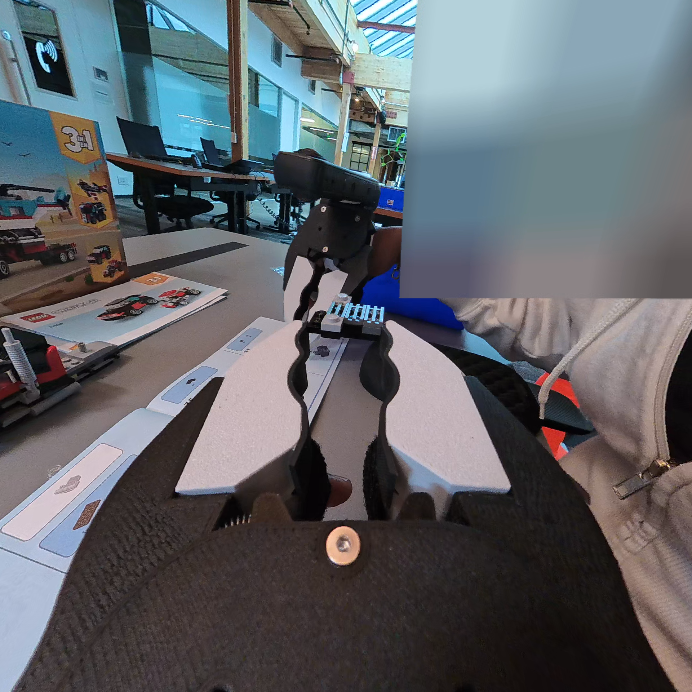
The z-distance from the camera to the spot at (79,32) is 351.5cm.
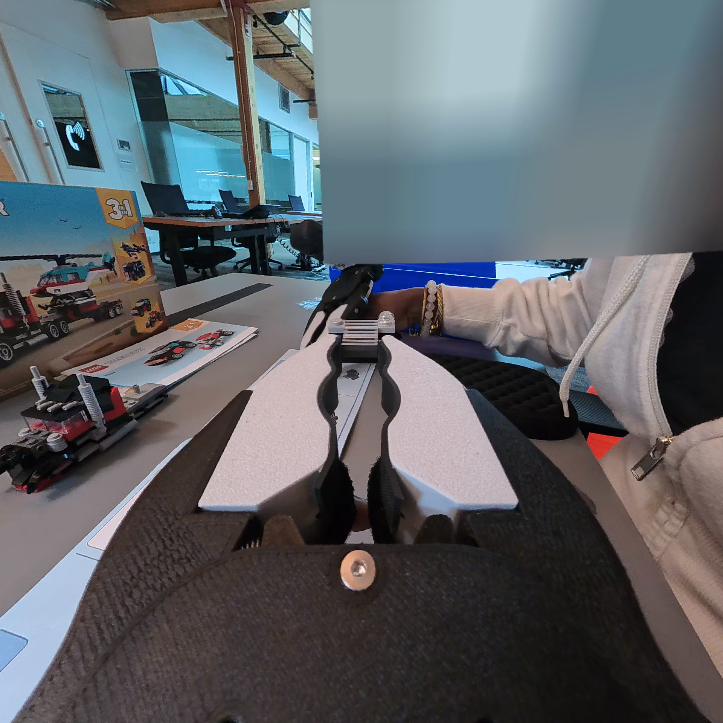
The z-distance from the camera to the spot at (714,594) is 15.2cm.
